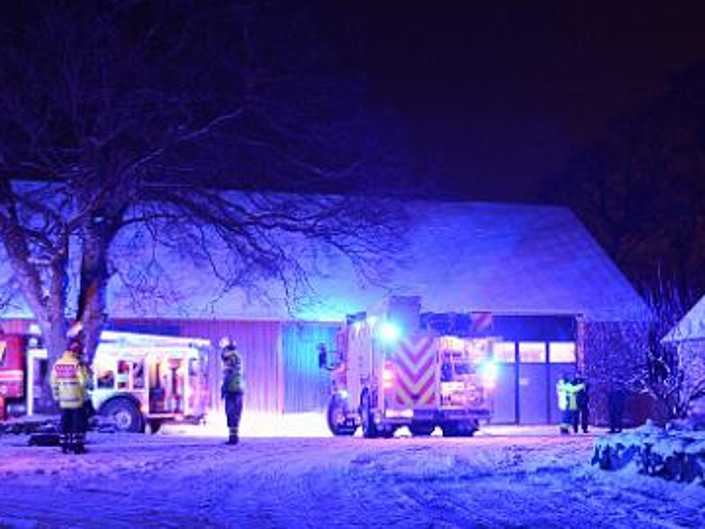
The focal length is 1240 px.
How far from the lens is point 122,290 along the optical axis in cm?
3843

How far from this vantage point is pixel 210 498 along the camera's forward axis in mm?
13852

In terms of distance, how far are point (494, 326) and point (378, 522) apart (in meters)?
27.3

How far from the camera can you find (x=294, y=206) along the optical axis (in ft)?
95.7

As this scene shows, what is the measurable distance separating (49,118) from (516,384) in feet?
55.4

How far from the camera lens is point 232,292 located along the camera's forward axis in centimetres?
3905

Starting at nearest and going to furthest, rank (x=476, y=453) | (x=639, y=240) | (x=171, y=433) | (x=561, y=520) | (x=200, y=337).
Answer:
(x=561, y=520), (x=476, y=453), (x=171, y=433), (x=200, y=337), (x=639, y=240)

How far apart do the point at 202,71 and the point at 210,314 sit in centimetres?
1252

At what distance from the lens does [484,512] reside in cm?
1202

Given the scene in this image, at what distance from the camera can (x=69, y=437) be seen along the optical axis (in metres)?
22.7

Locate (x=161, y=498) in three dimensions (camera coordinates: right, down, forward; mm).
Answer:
(-2125, 2624, 13969)

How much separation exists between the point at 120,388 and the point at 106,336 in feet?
4.97

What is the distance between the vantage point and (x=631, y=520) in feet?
36.7

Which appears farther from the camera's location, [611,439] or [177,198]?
[177,198]

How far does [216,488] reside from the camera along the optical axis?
49.4 ft

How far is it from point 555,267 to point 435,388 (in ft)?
49.4

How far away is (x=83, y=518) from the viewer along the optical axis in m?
12.2

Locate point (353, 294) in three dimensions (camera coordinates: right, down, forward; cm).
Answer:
(5, 100, 4030)

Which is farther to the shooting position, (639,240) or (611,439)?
(639,240)

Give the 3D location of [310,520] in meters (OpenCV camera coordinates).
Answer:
(-0.40, 2.44, 11.75)

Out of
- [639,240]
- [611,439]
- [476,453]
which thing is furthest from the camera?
[639,240]

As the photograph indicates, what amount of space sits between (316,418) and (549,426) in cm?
735

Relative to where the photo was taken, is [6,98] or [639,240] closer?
[6,98]
